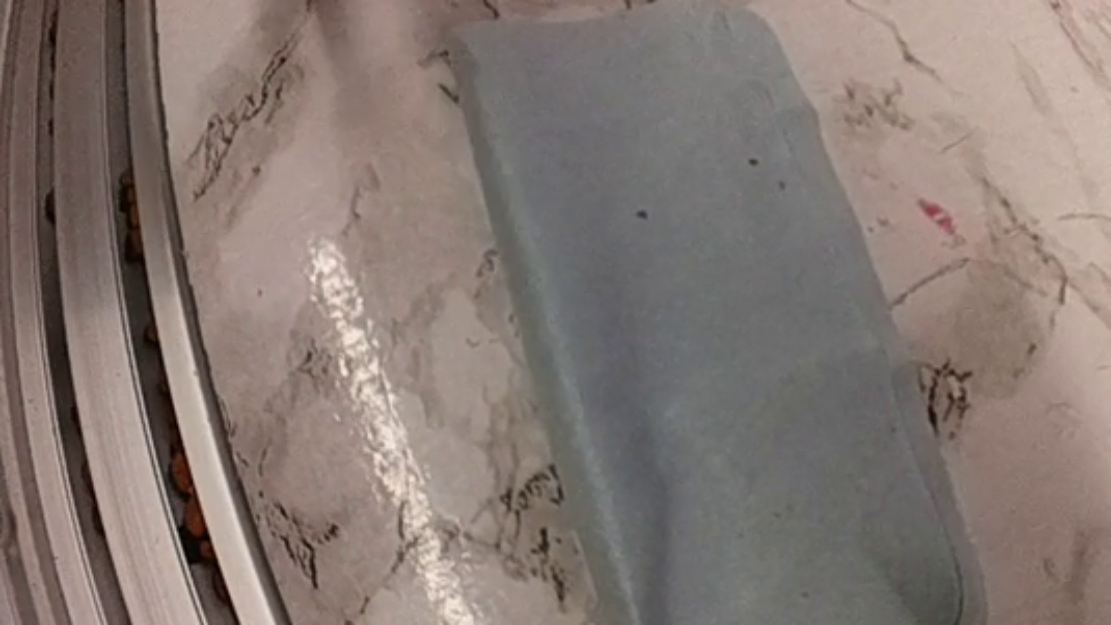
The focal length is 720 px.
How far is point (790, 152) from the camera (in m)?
0.13
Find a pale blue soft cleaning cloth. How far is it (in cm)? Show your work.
Position in the image: (748, 453)
Endpoints: (541, 402), (882, 297)
Size in pixels = √((882 − 541)² + (402 − 297)²) = 357 px
True size ≈ 6.5 cm
Depth = focal length × true size ÷ size in pixels = 720 × 6.5 ÷ 357 = 13.1 cm
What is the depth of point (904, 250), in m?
0.13
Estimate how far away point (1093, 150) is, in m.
0.13
